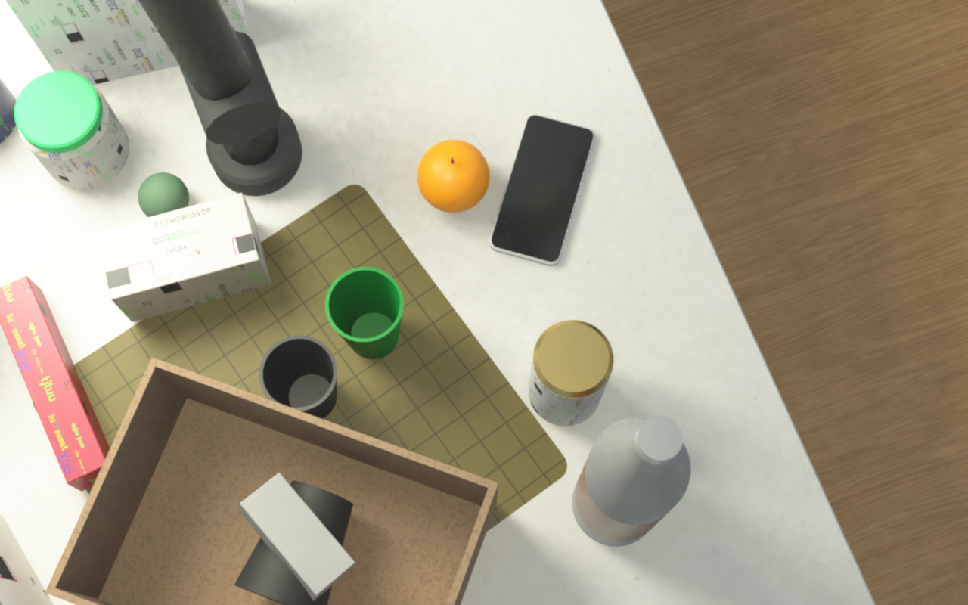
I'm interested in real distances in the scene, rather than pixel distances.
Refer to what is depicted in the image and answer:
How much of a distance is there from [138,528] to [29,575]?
9.5cm

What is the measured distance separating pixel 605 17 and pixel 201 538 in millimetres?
629

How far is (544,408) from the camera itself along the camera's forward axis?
1118 mm

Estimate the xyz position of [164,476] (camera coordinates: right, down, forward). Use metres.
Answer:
(-0.282, 0.153, 1.141)

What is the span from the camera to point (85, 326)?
118.4 centimetres

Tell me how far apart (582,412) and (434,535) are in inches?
6.65

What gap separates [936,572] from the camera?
175.7 cm

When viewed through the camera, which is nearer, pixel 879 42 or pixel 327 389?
pixel 327 389

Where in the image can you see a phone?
(542, 190)

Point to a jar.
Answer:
(71, 130)

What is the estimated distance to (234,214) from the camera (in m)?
1.140

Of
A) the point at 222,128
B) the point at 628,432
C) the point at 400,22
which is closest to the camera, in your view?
the point at 628,432

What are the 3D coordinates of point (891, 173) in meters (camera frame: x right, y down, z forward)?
(0.609, -0.192, 1.928)

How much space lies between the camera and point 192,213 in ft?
3.739

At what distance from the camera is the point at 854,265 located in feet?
6.186

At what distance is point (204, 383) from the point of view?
3.430 ft

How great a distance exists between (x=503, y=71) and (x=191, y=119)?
1.000 ft

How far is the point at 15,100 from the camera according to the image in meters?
1.239

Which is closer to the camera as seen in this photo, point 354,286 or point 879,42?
point 354,286
